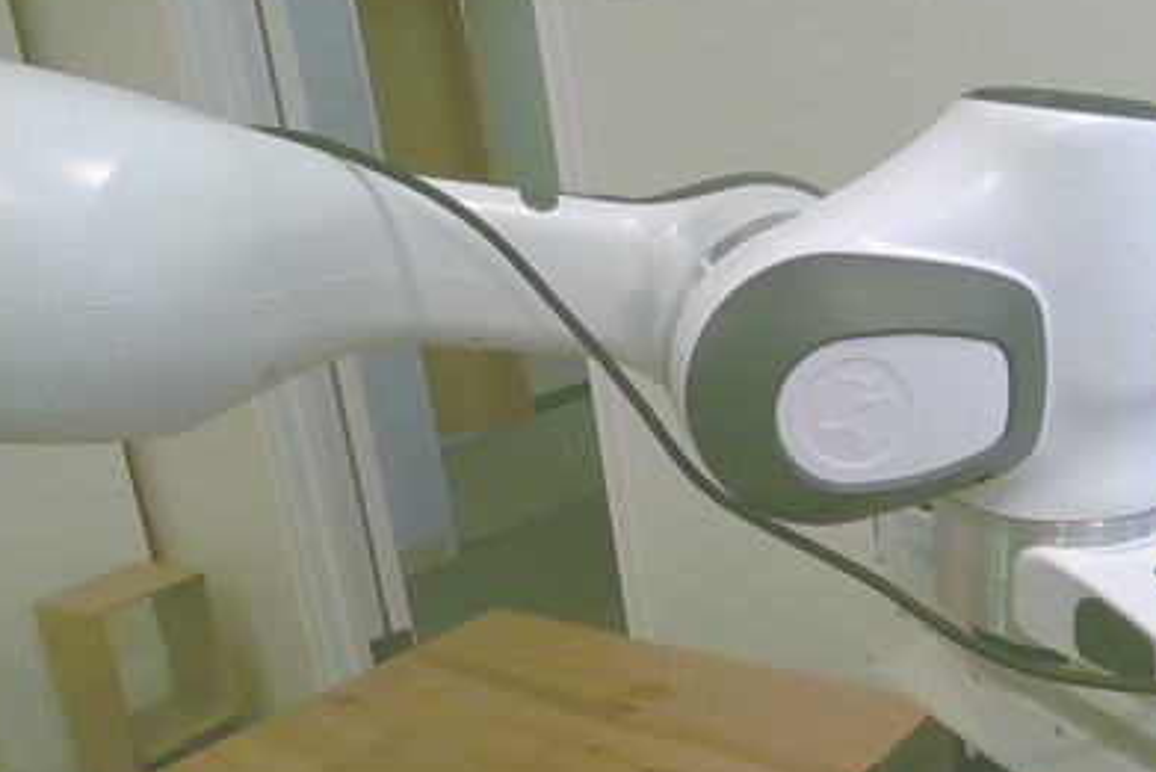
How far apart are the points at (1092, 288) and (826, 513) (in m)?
0.103
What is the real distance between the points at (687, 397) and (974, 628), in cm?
15.5
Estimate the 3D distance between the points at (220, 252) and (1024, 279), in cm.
23.1
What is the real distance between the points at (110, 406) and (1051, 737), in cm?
33.1
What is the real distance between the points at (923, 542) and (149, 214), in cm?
30.9
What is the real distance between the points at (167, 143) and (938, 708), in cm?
35.3
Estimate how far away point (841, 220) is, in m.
0.346
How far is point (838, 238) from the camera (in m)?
0.342
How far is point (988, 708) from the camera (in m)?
0.454
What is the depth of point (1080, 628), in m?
0.372
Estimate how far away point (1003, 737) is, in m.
0.450
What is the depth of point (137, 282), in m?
0.307
